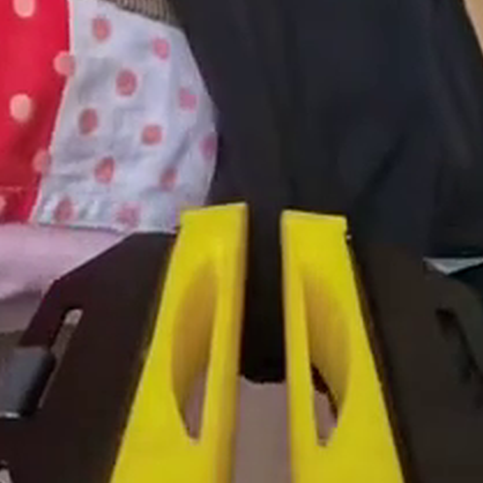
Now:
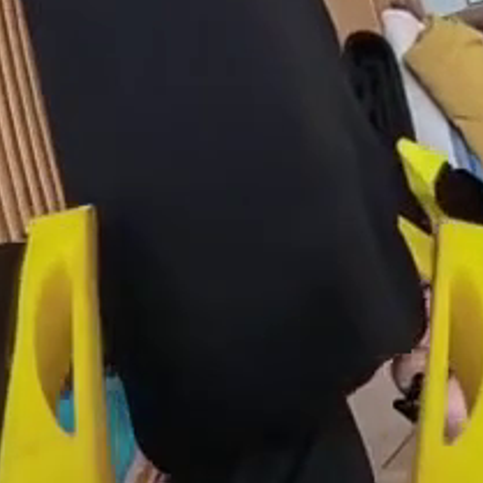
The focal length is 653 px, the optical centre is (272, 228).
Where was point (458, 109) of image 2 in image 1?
out of view
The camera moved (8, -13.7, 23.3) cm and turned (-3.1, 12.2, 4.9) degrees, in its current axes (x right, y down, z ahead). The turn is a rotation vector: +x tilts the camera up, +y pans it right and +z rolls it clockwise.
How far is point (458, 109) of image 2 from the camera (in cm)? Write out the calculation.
Same point in image 1: out of view, so can't triangulate
Estimated depth ~ 68.7 cm
